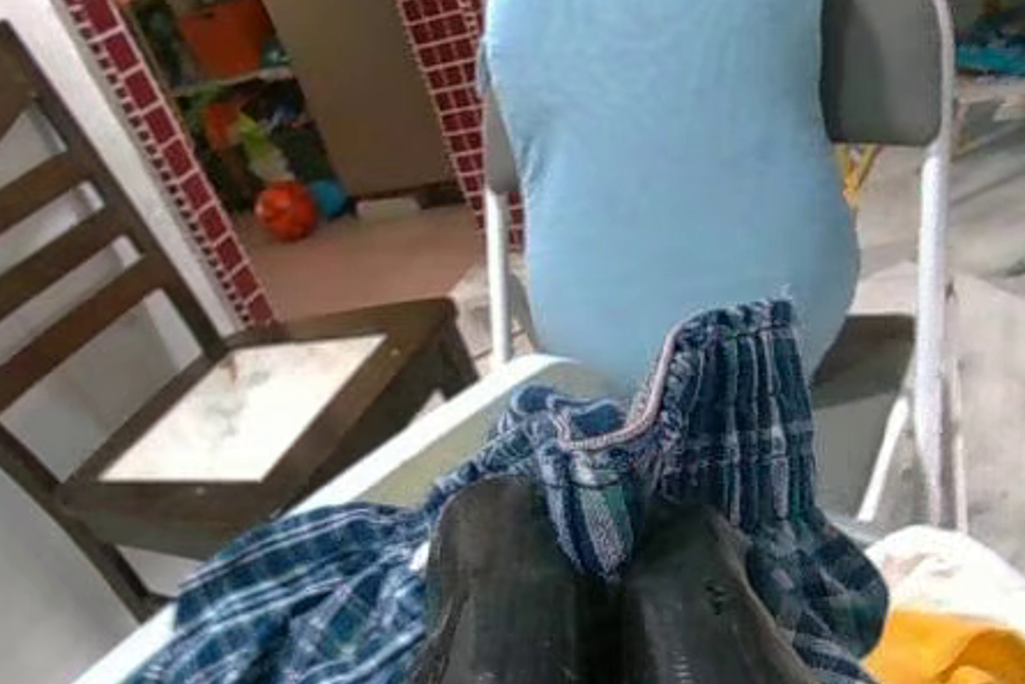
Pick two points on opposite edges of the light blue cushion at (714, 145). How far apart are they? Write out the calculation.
Real size ≈ 26.7 cm
Edge pixels: (520, 169), (825, 133)
Apparent size = √((825 - 520)² + (169 - 133)²) = 307 px
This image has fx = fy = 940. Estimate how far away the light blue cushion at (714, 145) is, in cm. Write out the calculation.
Distance = focal length × real size / apparent size = 940 × 26.7 / 307 = 81.8 cm
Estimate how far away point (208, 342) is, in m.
1.25
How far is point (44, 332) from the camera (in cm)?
108.4
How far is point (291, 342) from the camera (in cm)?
116.7
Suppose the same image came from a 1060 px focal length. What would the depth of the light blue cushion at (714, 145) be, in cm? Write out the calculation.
Distance = focal length × real size / apparent size = 1060 × 26.7 / 307 = 92.2 cm
